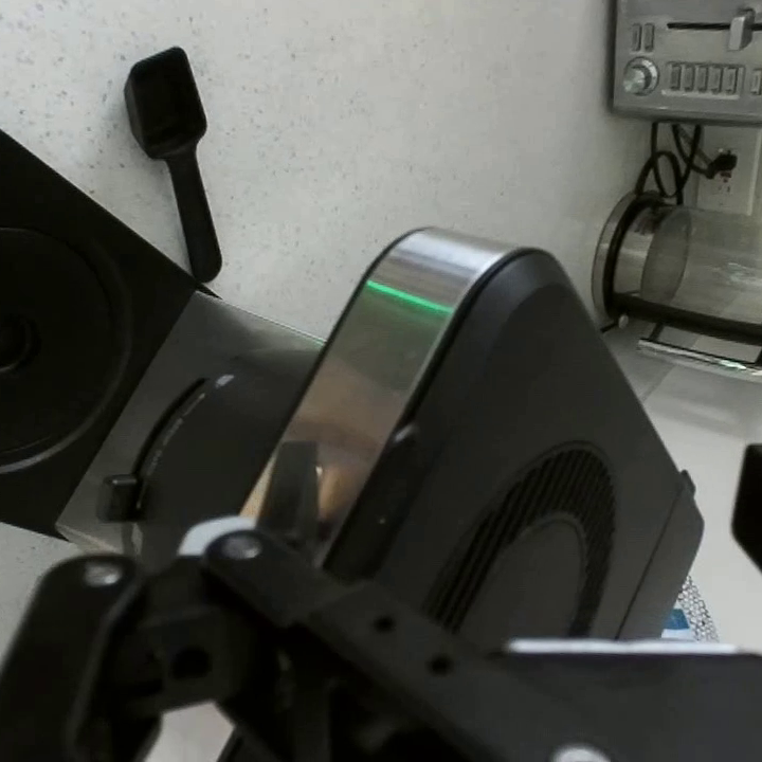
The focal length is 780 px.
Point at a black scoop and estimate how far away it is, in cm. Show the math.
Pixel: (170, 115)
Edges: (148, 57), (214, 277)
Size in pixels = √((214 − 148)² + (277 − 57)²) = 230 px
Real size ≈ 13.6 cm
Depth = focal length × real size ÷ size in pixels = 780 × 13.6 ÷ 230 = 46.1 cm
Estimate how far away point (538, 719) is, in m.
0.074
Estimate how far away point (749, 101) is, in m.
0.763
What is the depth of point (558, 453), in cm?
20.3
